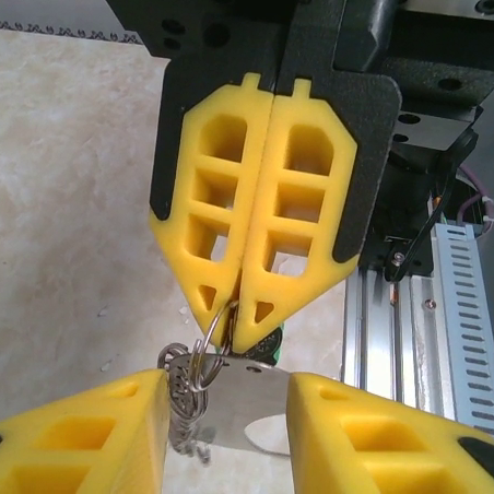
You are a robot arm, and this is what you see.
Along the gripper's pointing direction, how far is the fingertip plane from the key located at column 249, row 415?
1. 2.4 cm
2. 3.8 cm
1.
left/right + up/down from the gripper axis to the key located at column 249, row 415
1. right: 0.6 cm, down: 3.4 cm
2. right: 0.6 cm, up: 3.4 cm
1.
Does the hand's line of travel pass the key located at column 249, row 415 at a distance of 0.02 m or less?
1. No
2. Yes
1.
